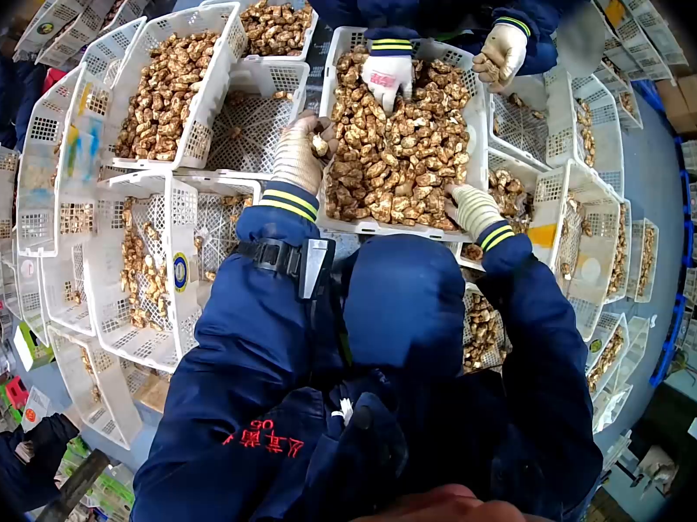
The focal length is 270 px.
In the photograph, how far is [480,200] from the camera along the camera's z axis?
1.417ft

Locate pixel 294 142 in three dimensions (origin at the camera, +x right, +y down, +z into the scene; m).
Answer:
(-0.066, -0.146, 0.302)

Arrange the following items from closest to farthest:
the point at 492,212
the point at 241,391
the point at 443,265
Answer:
the point at 241,391 → the point at 443,265 → the point at 492,212

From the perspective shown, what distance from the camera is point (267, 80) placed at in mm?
648

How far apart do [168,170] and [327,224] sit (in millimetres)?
366

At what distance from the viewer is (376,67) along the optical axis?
0.419 m

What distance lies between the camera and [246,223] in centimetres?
28.7

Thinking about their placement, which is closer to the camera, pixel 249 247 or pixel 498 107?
pixel 249 247

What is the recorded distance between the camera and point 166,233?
45.8cm

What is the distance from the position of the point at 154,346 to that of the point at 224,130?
0.711 meters

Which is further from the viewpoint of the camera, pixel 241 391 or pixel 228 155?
pixel 228 155

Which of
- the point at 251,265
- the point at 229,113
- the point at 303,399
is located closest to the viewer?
the point at 303,399

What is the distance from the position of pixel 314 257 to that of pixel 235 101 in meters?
0.738

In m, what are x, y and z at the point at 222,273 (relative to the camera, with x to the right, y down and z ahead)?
(-0.142, 0.015, 0.279)

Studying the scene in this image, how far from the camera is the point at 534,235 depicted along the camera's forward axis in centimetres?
62.7

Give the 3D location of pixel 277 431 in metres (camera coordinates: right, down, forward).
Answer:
(-0.058, 0.143, 0.184)

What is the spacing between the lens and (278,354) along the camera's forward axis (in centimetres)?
27.3

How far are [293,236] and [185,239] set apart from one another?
1.446 feet

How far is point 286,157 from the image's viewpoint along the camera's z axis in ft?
0.994

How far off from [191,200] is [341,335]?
49.3 centimetres

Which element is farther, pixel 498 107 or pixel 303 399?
pixel 498 107

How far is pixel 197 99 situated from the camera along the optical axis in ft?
1.409

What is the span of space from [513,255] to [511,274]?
0.031m
